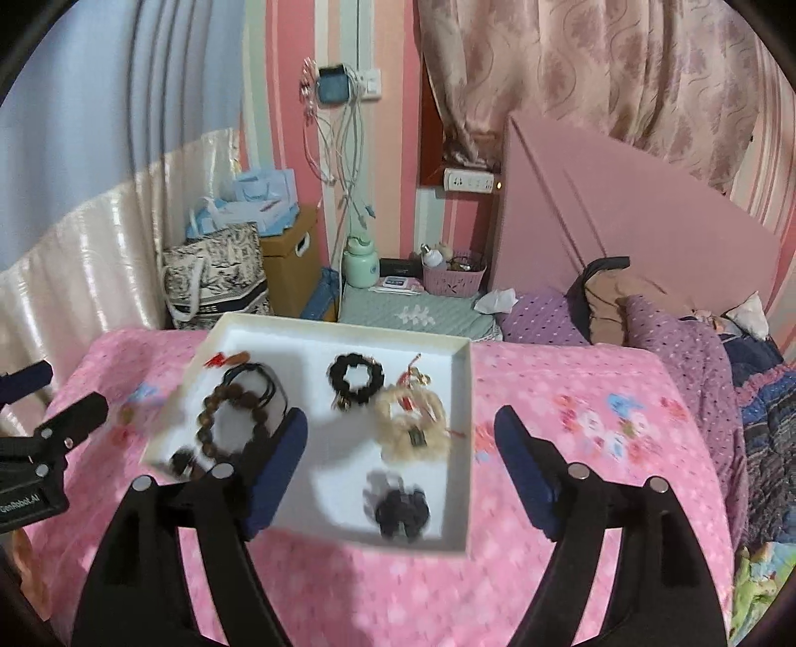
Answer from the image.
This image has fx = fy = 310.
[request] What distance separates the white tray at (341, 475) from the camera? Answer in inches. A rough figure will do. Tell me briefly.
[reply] It's 10 inches away.
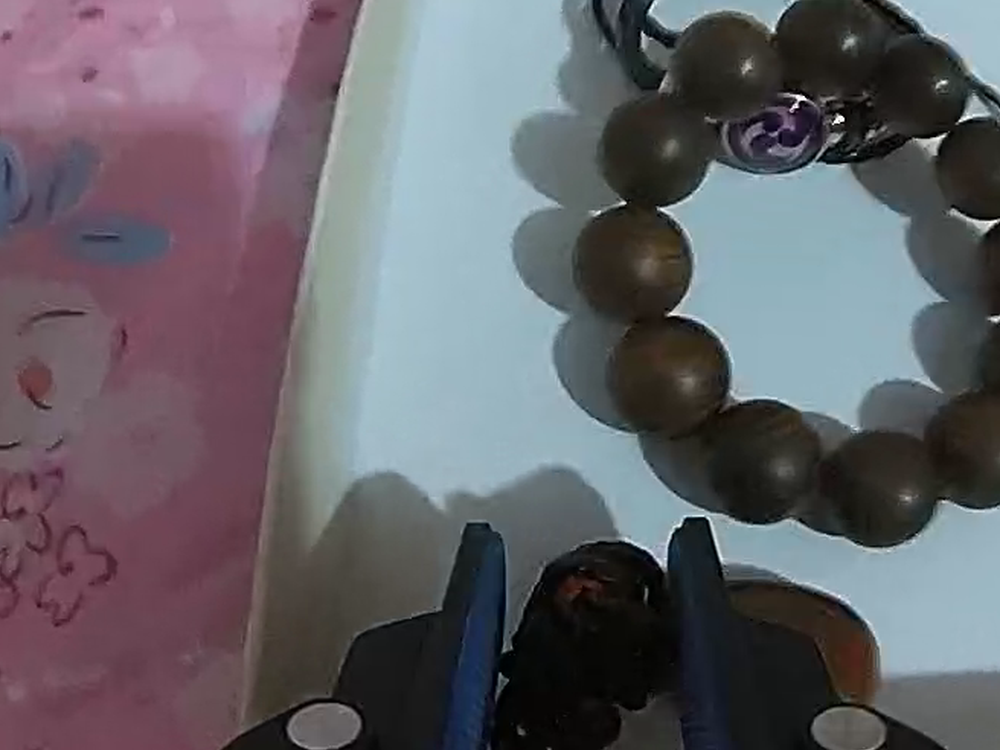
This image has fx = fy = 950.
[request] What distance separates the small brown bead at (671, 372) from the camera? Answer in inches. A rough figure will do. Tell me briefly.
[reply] It's 6 inches away.
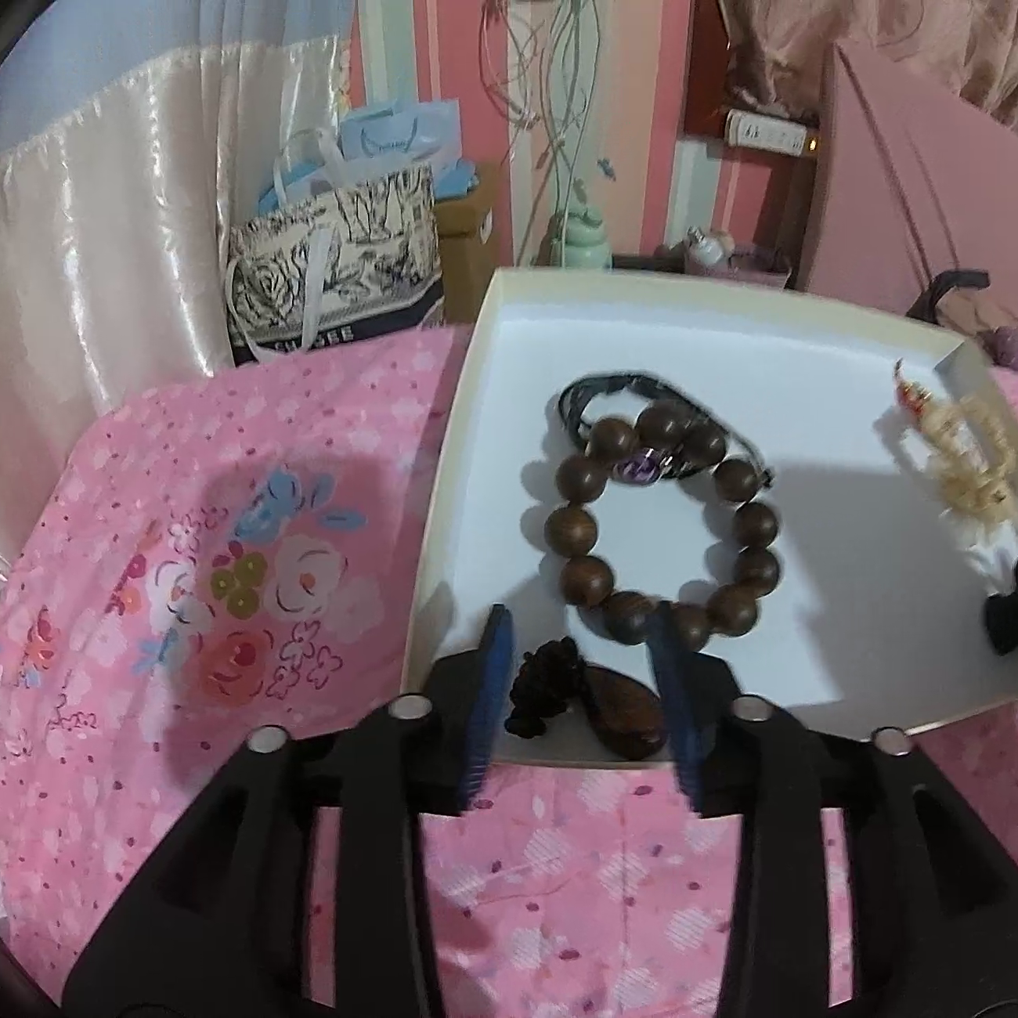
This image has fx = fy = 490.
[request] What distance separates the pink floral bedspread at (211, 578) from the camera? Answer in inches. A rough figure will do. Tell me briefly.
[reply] It's 6 inches away.
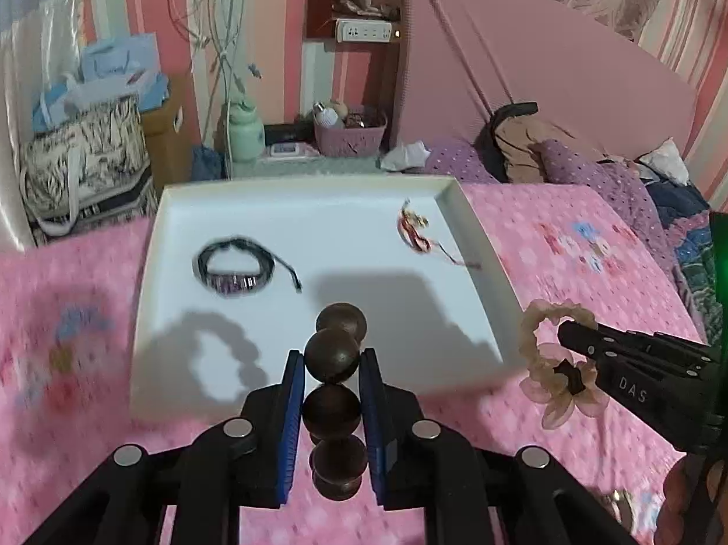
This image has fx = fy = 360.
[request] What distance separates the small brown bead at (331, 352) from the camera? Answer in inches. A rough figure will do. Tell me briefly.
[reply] It's 4 inches away.
